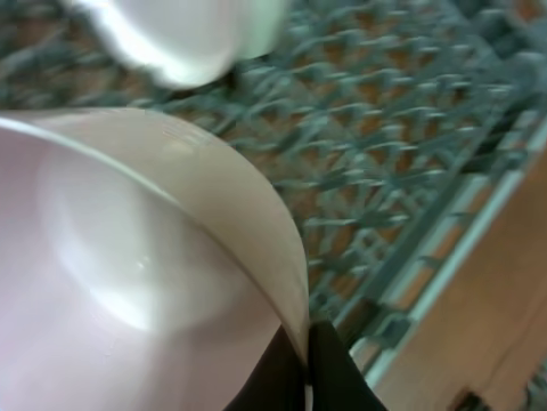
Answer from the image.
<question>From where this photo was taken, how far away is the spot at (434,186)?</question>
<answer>0.381 metres</answer>
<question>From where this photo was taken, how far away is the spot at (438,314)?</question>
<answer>0.396 metres</answer>
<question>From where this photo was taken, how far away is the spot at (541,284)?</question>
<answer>0.425 metres</answer>
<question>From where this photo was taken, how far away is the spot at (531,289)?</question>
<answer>0.422 metres</answer>
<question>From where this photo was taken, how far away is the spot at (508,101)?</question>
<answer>0.393 metres</answer>
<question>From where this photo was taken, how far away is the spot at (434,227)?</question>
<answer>0.335 metres</answer>
